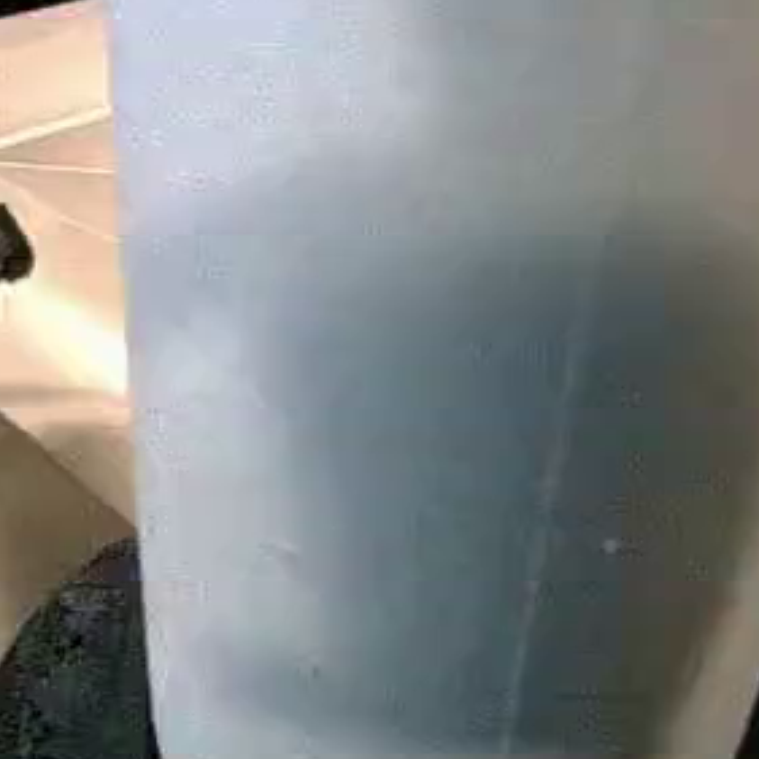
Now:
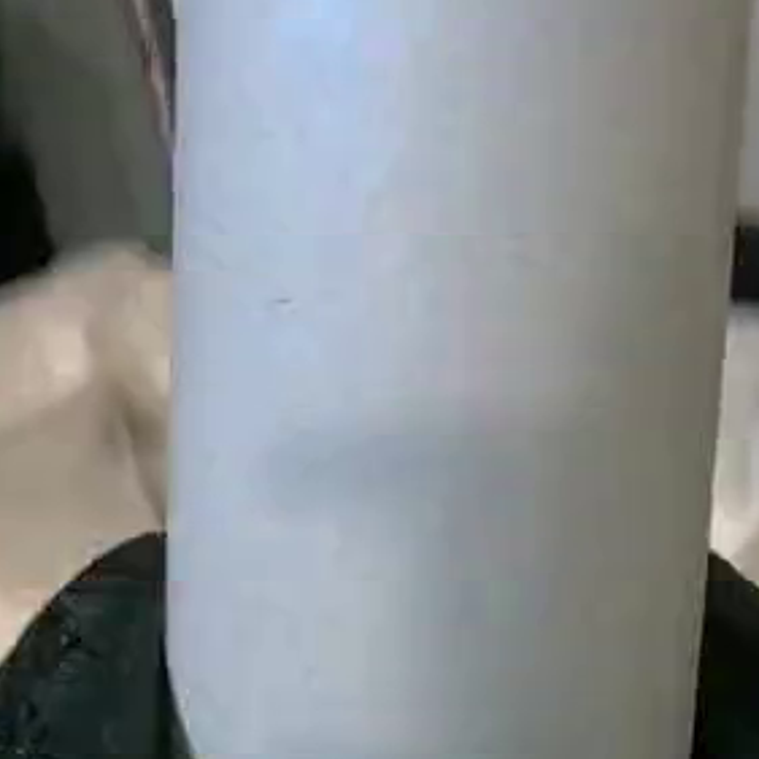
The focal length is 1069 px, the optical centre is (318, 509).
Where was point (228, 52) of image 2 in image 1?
moved
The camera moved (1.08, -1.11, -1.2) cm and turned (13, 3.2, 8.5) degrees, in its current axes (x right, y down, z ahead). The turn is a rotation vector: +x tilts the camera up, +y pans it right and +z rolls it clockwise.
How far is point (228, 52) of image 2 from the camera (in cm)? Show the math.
Match in image 1: it moved, so can't triangulate
Depth ≈ 6.8 cm
